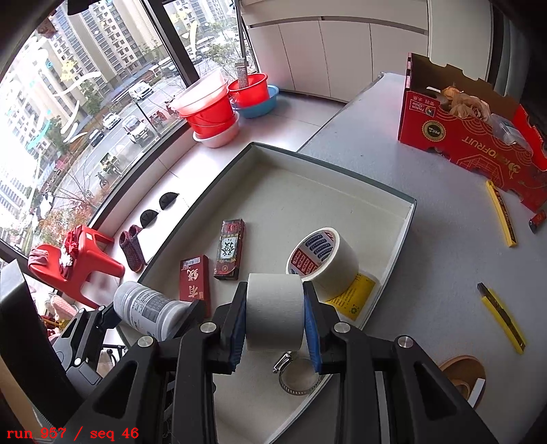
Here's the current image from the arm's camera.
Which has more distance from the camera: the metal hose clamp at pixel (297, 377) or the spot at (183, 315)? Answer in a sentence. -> Between the spot at (183, 315) and the metal hose clamp at pixel (297, 377), the one lying at greater depth is the metal hose clamp at pixel (297, 377).
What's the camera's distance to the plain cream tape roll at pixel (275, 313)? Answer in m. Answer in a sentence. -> The distance from the camera to the plain cream tape roll at pixel (275, 313) comes out to 0.105 m.
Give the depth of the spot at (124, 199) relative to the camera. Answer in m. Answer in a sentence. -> The spot at (124, 199) sits 1.125 m from the camera.
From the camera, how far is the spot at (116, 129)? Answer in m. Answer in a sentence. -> In camera coordinates, the spot at (116, 129) has a depth of 0.964 m.
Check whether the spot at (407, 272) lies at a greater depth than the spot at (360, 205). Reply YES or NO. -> NO.
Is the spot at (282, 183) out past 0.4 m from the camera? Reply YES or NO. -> NO.
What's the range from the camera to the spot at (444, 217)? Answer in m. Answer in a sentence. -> The distance from the camera to the spot at (444, 217) is 0.184 m.
